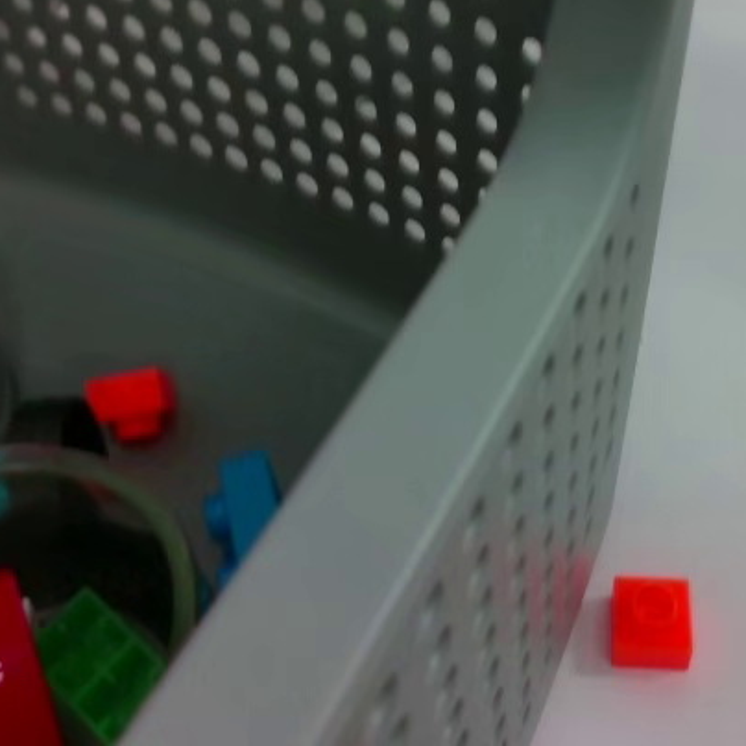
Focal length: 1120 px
- Estimate the true distance between the grey-green storage bin at 237,89 and the blue block at 237,514. In inches, please. A rough figure will do. Digits only.
= 4
